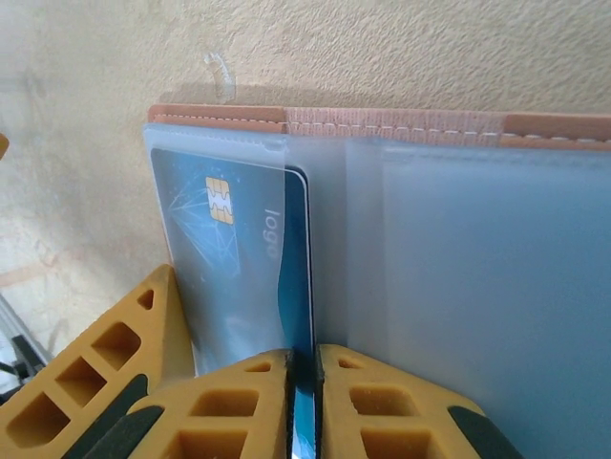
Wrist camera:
quick q: the reddish-brown card holder near column 401, row 122 farther from cam than the blue credit card near column 238, row 249?
a: No b: Yes
a
Please determine whether the spot at column 572, row 302 is closer to the camera than the spot at column 221, row 265.
a: No b: Yes
b
Looking at this photo, what's the depth of the spot at column 52, row 185?
a: 21.4 centimetres b: 38.0 centimetres c: 119.6 centimetres d: 67.4 centimetres
a
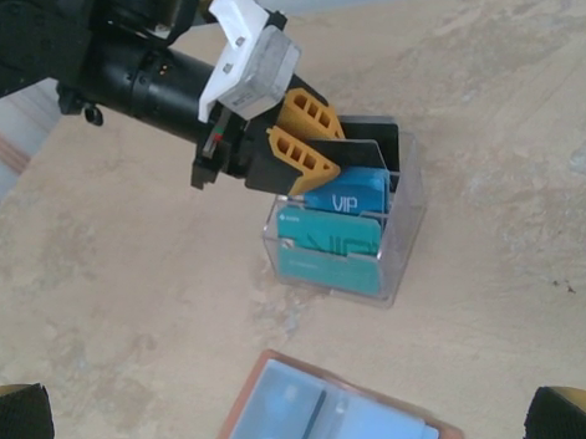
Please determine whether the box near column 347, row 235 is closer to the camera than the spot at column 39, row 424.
a: Yes b: No
b
Looking at this photo, what's the depth of the bluish credit card near column 283, row 432?
a: 15.5 centimetres b: 33.8 centimetres
b
